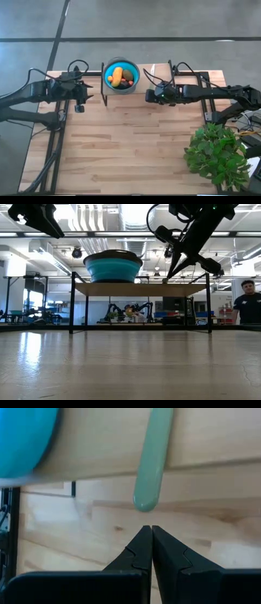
Which is closer to the camera if you compare the spot at (240, 485) and the green handle at (154, 462)?
Answer: green handle at (154, 462)
Which has the larger depth value, the spot at (39, 570) or the spot at (93, 434)?
Answer: spot at (39, 570)
What's the z-distance of the spot at (220, 539) from the camera? Give it in centimetres.
Answer: 22.1
Report the depth value at the spot at (182, 591). Give it in centimetres.
Answer: 5.4
How far away from the viewer does the spot at (185, 539) sit? Give it in centimetres.
Answer: 24.7
I want to know how far the spot at (39, 570) is from the green handle at (154, 462). Give it in centimetres.
Answer: 47.3
What is the distance between the camera and the spot at (205, 429)? Give it in centimetres.
Answer: 9.7
Estimate, in the real 3D scene, the distance from the spot at (240, 485) to the spot at (185, 539). Give it in centimetres.
Answer: 10.0
